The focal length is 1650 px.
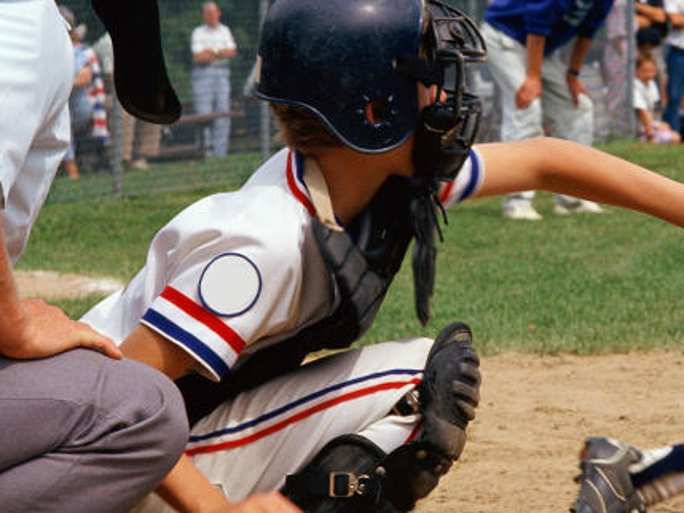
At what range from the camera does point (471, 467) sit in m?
5.63

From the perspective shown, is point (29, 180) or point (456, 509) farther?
point (456, 509)

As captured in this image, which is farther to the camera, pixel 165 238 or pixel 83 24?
pixel 83 24

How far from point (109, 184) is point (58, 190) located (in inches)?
24.7

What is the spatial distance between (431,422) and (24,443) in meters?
0.81

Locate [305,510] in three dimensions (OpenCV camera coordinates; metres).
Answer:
(-0.07, 0.49, 3.27)

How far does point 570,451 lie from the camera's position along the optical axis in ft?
19.1

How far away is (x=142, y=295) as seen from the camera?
11.1 feet

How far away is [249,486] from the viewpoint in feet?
11.1

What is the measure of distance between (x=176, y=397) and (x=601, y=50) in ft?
61.6

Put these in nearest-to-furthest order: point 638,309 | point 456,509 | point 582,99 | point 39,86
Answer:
1. point 39,86
2. point 456,509
3. point 638,309
4. point 582,99

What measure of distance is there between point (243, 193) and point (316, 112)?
0.21 metres

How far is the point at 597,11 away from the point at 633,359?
16.5ft

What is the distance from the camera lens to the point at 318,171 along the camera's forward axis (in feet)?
11.0

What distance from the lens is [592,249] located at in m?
10.7

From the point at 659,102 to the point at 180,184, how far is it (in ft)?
29.8

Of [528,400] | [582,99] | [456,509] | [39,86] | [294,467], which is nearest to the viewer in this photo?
[39,86]

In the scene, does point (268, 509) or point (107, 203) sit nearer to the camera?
point (268, 509)

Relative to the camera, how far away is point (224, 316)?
3.05m

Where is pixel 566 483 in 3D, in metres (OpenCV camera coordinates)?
(0.73, 0.74, 5.37)

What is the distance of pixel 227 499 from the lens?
3.24 meters

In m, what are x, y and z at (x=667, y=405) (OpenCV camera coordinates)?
(1.25, 0.58, 6.35)

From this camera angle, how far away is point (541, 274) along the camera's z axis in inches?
383
